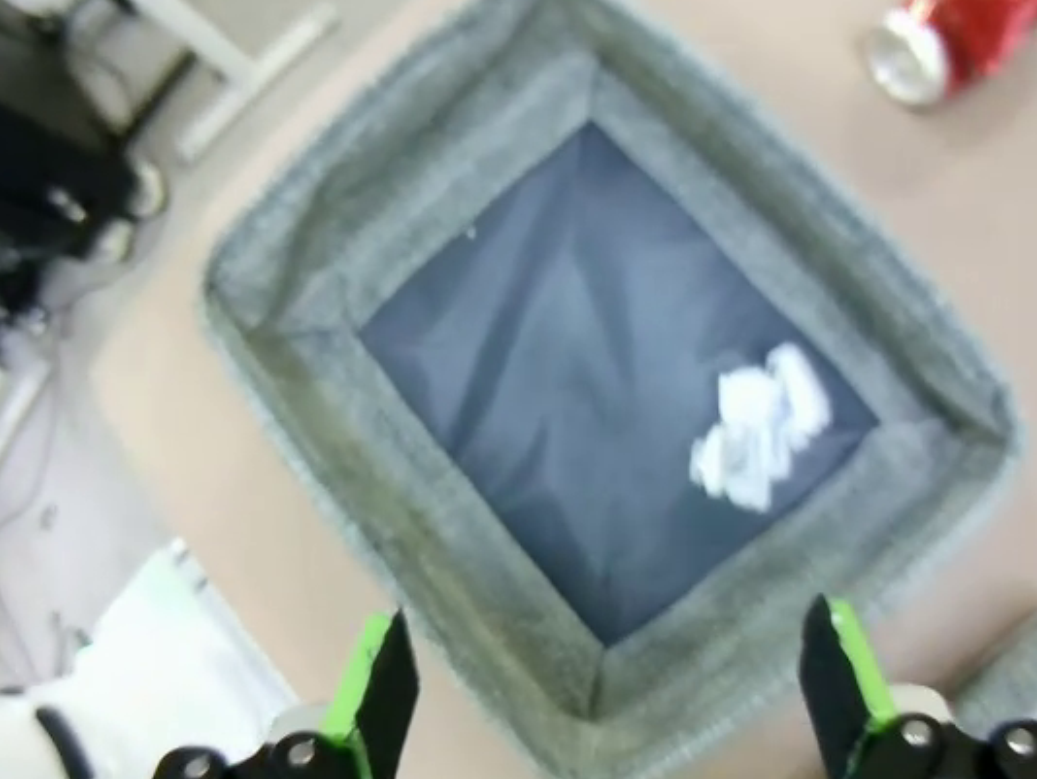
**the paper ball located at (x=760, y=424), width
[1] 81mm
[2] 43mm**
2

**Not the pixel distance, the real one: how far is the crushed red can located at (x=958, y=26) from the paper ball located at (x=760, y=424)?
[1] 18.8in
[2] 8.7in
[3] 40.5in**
2

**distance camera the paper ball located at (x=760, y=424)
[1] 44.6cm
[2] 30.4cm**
2

